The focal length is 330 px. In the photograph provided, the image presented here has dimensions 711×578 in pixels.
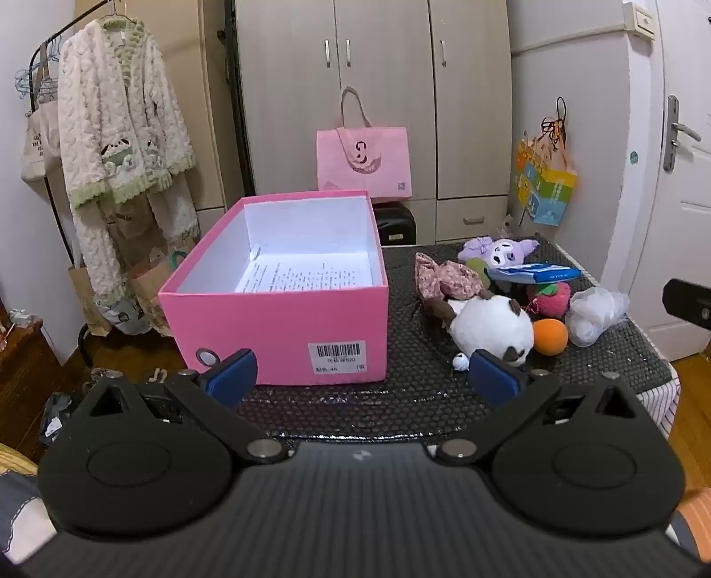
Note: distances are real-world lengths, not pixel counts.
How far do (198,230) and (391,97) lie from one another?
0.955 m

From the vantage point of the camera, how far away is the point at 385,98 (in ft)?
3.513

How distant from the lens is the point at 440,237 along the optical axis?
1374 millimetres

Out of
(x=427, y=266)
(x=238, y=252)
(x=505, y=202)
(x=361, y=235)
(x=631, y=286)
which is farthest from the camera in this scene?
(x=505, y=202)

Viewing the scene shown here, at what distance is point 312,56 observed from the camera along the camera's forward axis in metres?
0.966

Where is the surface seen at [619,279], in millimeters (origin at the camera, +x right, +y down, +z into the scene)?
(778, 16, 772)

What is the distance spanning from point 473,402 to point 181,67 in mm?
1415

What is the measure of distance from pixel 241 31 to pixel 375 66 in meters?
0.500

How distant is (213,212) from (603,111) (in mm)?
1454

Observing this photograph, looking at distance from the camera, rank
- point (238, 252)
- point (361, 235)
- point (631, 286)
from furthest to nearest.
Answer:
point (631, 286), point (361, 235), point (238, 252)

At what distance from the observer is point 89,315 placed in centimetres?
110.4

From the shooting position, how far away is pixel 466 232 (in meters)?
1.381

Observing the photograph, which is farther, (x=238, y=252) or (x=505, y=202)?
(x=505, y=202)

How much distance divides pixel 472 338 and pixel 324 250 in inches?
12.17

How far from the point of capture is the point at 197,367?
294 millimetres

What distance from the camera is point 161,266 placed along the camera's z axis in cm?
103.0

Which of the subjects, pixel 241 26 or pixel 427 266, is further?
pixel 241 26

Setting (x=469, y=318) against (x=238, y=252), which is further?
(x=238, y=252)

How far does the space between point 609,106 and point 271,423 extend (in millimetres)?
1011

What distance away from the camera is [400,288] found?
0.455 meters

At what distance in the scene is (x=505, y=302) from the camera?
28.8cm

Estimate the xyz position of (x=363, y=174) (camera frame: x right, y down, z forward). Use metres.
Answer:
(0.014, -0.331, 1.070)

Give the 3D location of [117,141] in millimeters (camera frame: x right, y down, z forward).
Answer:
(-727, -398, 739)
